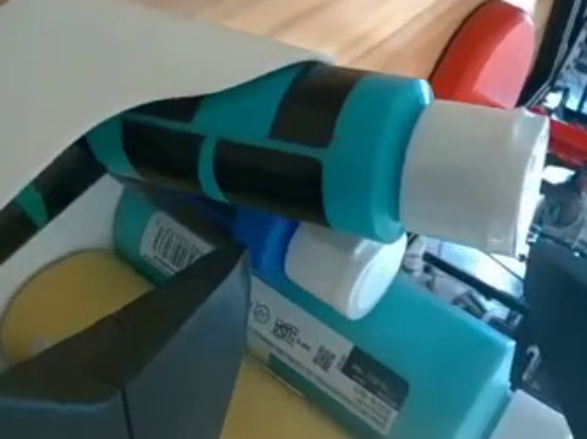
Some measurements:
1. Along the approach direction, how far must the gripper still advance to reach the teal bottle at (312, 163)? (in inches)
approx. 0.3 inches
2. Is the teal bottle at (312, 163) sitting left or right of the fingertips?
left
